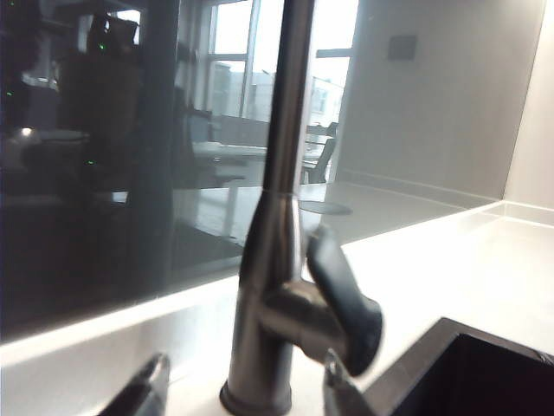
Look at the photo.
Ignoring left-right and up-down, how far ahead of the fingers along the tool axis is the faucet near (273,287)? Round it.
That'd be 12 centimetres.
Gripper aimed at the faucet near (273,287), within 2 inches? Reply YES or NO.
NO
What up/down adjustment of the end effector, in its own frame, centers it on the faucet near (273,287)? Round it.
It's 8 centimetres down.
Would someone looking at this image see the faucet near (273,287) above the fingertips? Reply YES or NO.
YES.
